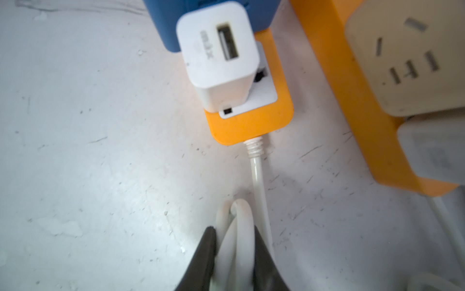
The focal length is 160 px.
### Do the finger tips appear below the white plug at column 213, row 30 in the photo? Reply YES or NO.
YES

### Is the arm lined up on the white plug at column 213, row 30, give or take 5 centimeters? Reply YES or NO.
NO

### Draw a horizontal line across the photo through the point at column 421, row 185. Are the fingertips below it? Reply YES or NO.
YES

